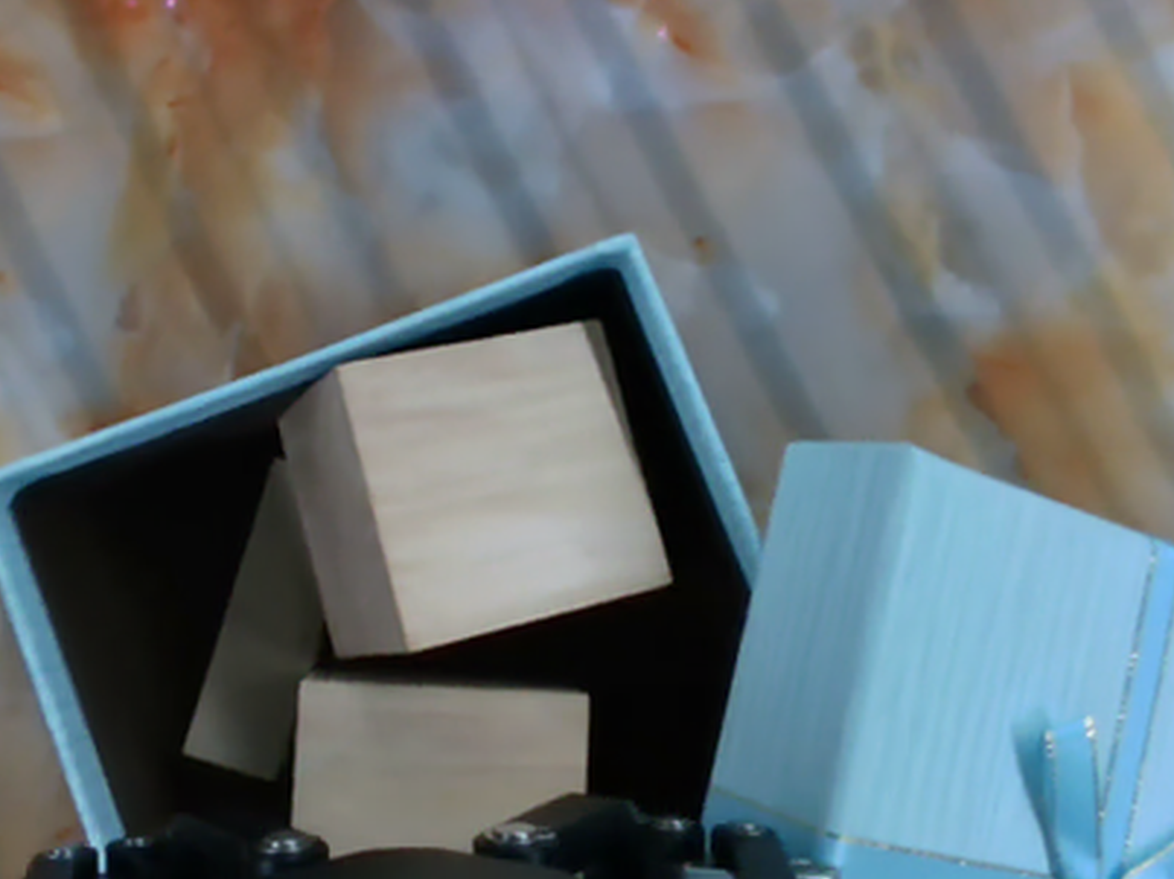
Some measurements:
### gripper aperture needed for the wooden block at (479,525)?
The wooden block at (479,525) measures 7.8 cm across.

